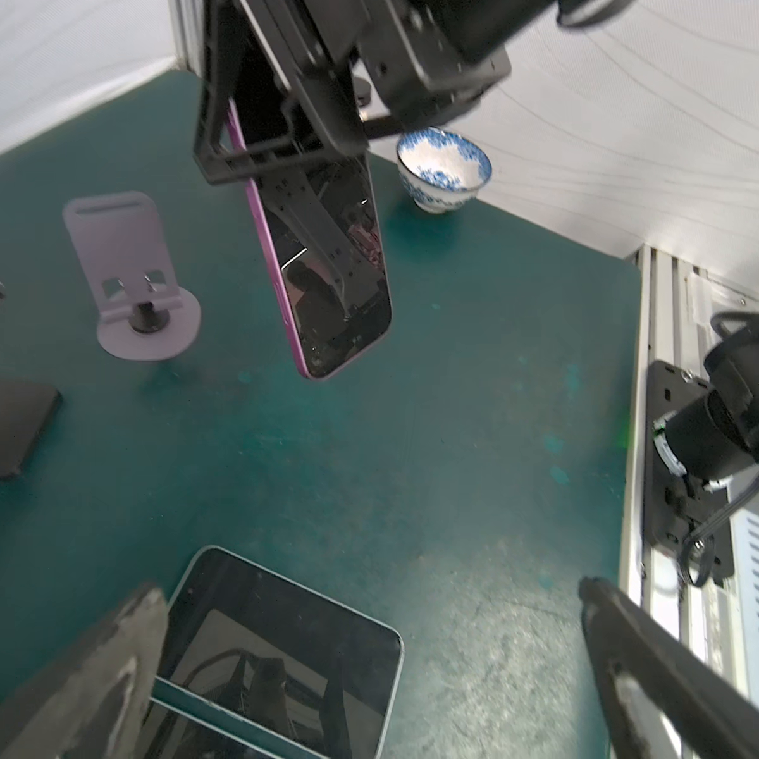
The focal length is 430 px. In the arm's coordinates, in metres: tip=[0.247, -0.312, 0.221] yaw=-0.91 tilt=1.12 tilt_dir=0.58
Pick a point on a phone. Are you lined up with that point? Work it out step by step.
Phone: pixel (331, 276)
Going straight down, the gripper lands at: (313, 673)
Gap right in the picture: about -0.011 m (measured parallel to the ground, though from here the point appears right of the landing spot)
Gap up in the picture: about 0.142 m
Picture right, in the arm's axes = (cos(yaw), sin(yaw)) = (cos(-0.91), sin(-0.91)) = (0.614, -0.790)
Picture up, in the arm's axes = (-sin(yaw), cos(yaw)) = (0.790, 0.614)
Move = gap right * picture right + gap up * picture up = -0.011 * (0.614, -0.790) + 0.142 * (0.790, 0.614) = (0.105, 0.096) m
Target = tip + move = (0.247, -0.312) + (0.105, 0.096) = (0.352, -0.216) m
Distance to move = sqrt(0.105^2 + 0.096^2) = 0.142 m
Lined up (within 0.02 m)? 0.142 >= 0.02, so no
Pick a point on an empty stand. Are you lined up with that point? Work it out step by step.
Empty stand: pixel (130, 276)
Going straight down, the gripper lands at: (313, 673)
Gap right in the picture: about -0.157 m
Gap up in the picture: about 0.230 m
Picture right, in the arm's axes = (cos(yaw), sin(yaw)) = (cos(-0.91), sin(-0.91)) = (0.614, -0.790)
Picture up, in the arm's axes = (-sin(yaw), cos(yaw)) = (0.790, 0.614)
Move = gap right * picture right + gap up * picture up = -0.157 * (0.614, -0.790) + 0.230 * (0.790, 0.614) = (0.085, 0.265) m
Target = tip + move = (0.247, -0.312) + (0.085, 0.265) = (0.332, -0.047) m
Distance to move = sqrt(0.085^2 + 0.265^2) = 0.278 m
Lined up (within 0.02 m)? 0.278 >= 0.02, so no
